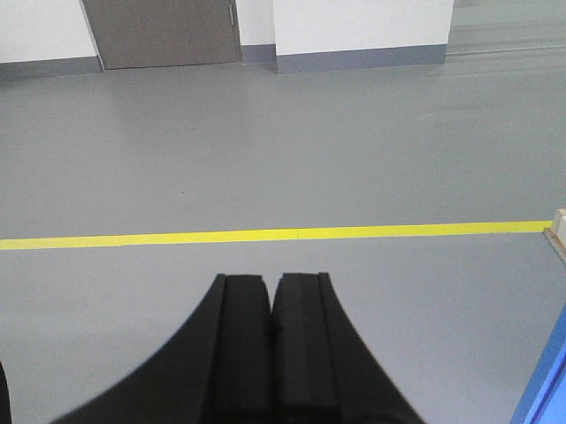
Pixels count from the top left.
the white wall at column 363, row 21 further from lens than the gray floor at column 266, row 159 Yes
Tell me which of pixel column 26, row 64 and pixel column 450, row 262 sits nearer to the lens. Pixel column 450, row 262
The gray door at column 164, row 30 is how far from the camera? 2.74 metres
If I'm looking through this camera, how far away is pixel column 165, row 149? 1.99 metres
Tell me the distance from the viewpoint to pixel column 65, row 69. 2.92 metres
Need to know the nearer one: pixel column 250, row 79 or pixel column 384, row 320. Pixel column 384, row 320
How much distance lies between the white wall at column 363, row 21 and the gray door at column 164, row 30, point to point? 1.22 metres
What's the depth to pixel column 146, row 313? 1.24 metres
